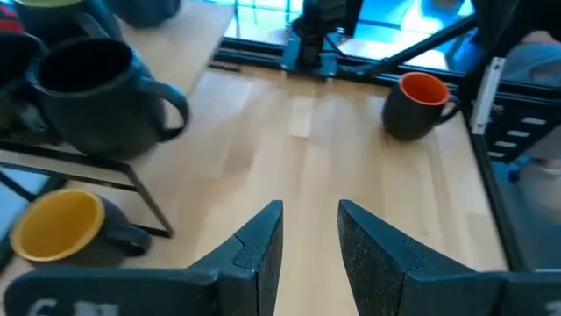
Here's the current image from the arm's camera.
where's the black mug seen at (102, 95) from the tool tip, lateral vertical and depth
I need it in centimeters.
left by 16.2 centimetres / up by 2.6 centimetres / forward by 14.4 centimetres

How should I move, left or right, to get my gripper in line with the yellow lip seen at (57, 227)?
left

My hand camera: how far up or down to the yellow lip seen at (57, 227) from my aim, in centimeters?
down by 14.0 centimetres

